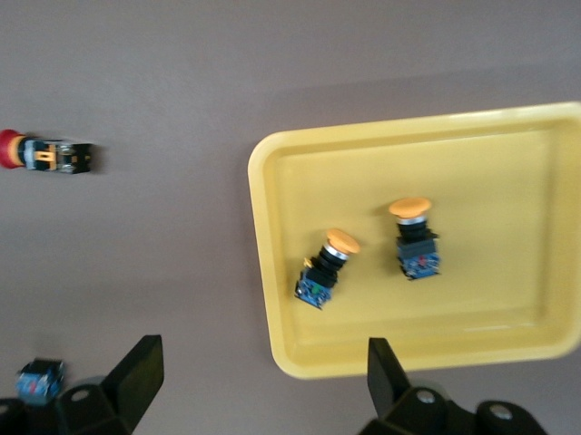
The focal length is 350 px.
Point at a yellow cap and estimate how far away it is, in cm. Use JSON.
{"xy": [339, 240], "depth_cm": 35.6}
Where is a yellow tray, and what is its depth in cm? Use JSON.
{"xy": [497, 171], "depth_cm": 35.7}
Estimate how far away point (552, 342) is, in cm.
37.4
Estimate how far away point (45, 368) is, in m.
0.403
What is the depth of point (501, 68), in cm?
33.5
